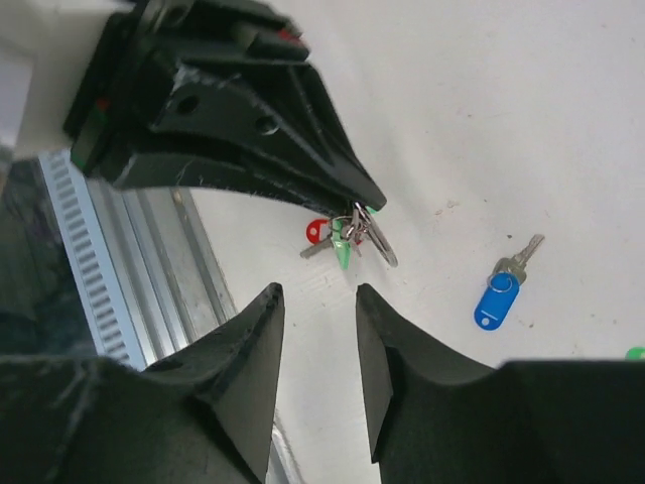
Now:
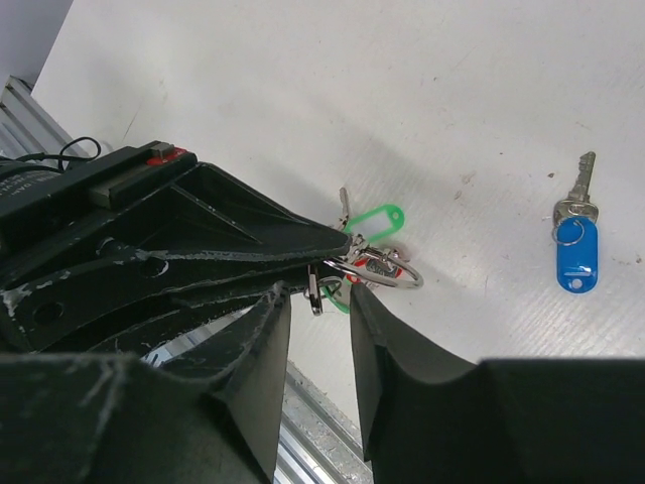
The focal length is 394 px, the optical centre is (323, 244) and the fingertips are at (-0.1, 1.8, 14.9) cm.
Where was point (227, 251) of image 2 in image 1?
[314, 151]
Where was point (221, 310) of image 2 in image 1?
[269, 191]
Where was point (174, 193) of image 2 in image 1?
[287, 73]
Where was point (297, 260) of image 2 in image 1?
[350, 192]
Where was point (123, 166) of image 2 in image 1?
[265, 22]
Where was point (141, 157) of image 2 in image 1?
[277, 24]
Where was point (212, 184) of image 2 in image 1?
[305, 86]
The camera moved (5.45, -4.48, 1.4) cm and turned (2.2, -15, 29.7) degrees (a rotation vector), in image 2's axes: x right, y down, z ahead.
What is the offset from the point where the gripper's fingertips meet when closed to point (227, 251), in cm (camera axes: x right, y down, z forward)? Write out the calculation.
Same point in image 1: (314, 151)
Lens distortion: small
Without the rotation = (314, 151) rotated by (-2.2, 15, -29.7) degrees = (372, 156)
Disparity in x = 372 - 227 = 145 px
Pixels from centre = 372 - 323 = 49 px
Depth = (focal length * move right - pixels from centre * move ahead) / disparity = (394 * 5.45 - 49 * 1.4) / 145 = (2147.3 - 68.6) / 145 = 2078.7 / 145 = 14.3 cm
Right of the camera = (x - centre x) * depth / focal length = (227 - 323) * 14.3 / 394 = -3.5 cm
Down from the camera = (y - centre y) * depth / focal length = (251 - 244) * 14.3 / 394 = 0.3 cm
Offset = (right, down, depth) - fingertips = (-3.5, 0.3, 14.3) - (-0.1, 1.8, 14.9) = (-3.4, -1.5, -0.6) cm
Would the fingertips close on that exact spot? maybe
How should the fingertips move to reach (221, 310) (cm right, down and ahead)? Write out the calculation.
Same point in image 1: (269, 191)
Lens distortion: small
Without the rotation = (269, 191) rotated by (-2.2, 15, -29.7) degrees = (353, 213)
Disparity in x = 353 - 221 = 132 px
Pixels from centre = 353 - 323 = 30 px
Depth = (focal length * move right - pixels from centre * move ahead) / disparity = (394 * 5.45 - 30 * 1.4) / 132 = (2147.3 - 42) / 132 = 2105.3 / 132 = 15.9 cm
Right of the camera = (x - centre x) * depth / focal length = (221 - 323) * 15.9 / 394 = -4.1 cm
Down from the camera = (y - centre y) * depth / focal length = (310 - 244) * 15.9 / 394 = 2.7 cm
Offset = (right, down, depth) - fingertips = (-4.1, 2.7, 15.9) - (-0.1, 1.8, 14.9) = (-4.0, 0.9, 1.0) cm
Would the fingertips close on that exact spot? maybe
